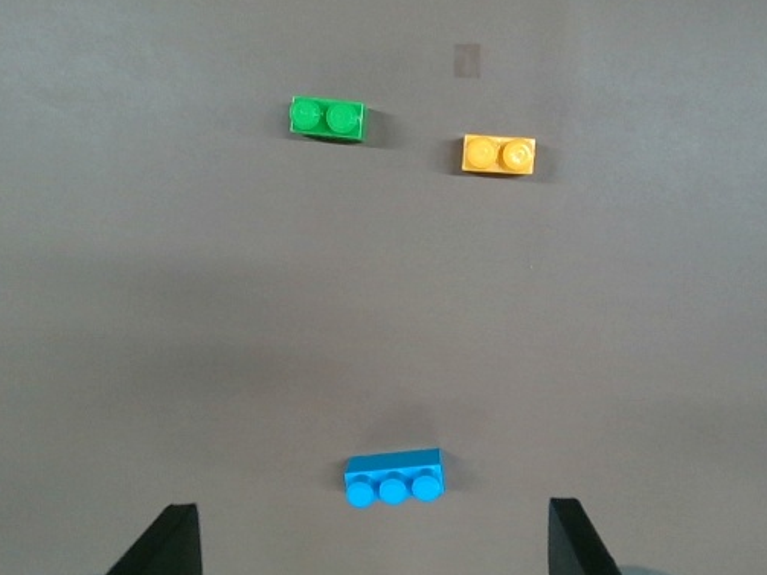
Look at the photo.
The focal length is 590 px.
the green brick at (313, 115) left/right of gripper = left
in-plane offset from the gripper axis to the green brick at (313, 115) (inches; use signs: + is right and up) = [-3.0, 7.1]
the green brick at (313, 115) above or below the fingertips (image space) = above
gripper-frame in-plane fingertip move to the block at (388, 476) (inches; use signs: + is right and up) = [-0.6, -6.0]
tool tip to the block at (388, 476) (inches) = 16.6
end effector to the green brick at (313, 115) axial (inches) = 14.1
